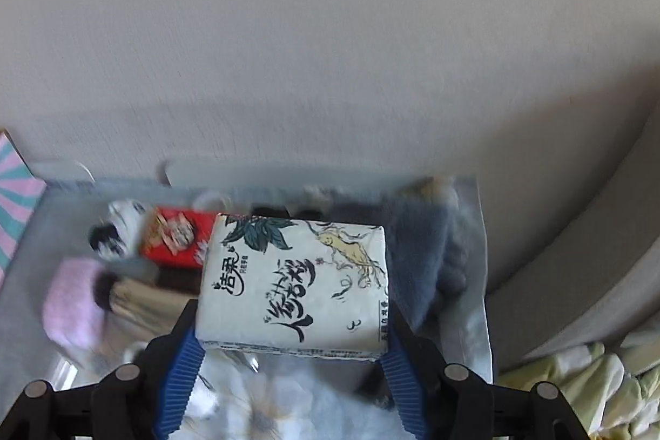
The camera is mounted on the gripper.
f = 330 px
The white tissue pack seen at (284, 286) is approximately 0.060 m in width.
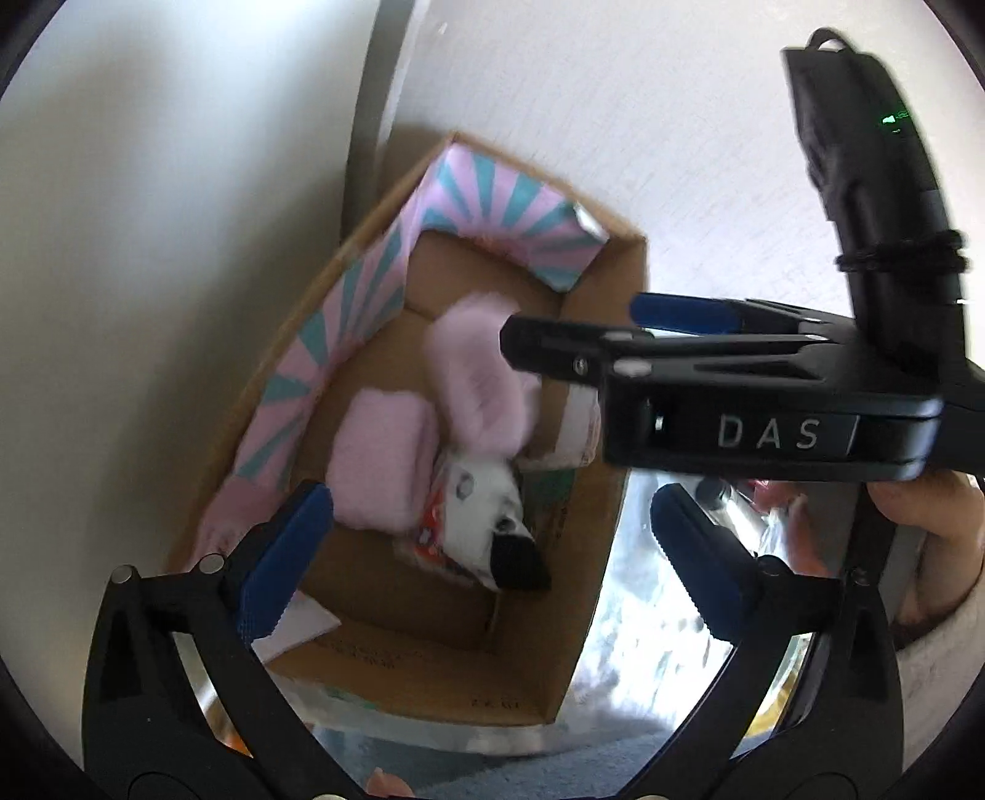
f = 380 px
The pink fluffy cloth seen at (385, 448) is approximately 0.059 m in width.
